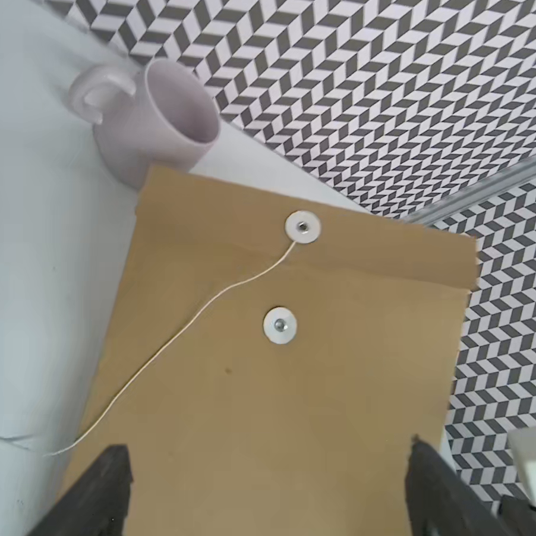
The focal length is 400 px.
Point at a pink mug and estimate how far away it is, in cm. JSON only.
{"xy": [151, 112], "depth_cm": 35.7}
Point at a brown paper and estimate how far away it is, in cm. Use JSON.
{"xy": [267, 434], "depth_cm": 27.2}
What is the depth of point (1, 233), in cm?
31.6
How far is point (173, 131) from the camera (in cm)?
36.5
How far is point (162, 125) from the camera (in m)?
0.361
